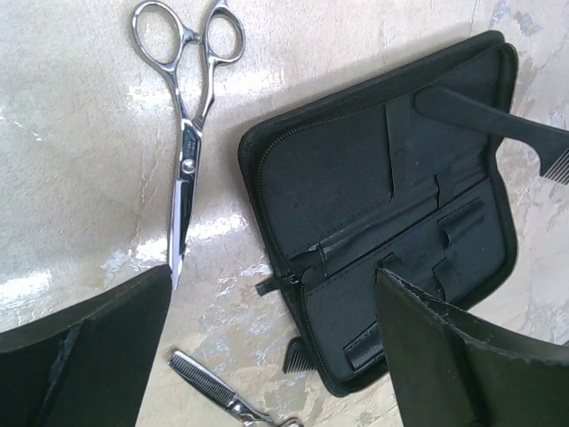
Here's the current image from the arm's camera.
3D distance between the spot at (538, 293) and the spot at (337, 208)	36.3cm
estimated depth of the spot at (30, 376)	6.7cm
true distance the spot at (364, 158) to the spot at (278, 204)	6.8cm
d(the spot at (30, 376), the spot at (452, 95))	26.6cm
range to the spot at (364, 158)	23.0cm
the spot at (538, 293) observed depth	43.4cm
